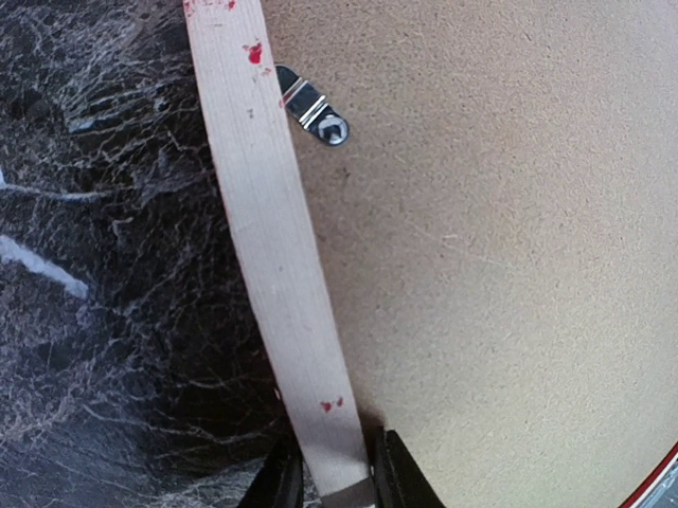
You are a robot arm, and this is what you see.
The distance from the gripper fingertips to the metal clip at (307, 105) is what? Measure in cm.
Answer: 9.1
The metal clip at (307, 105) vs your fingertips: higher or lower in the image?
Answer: higher
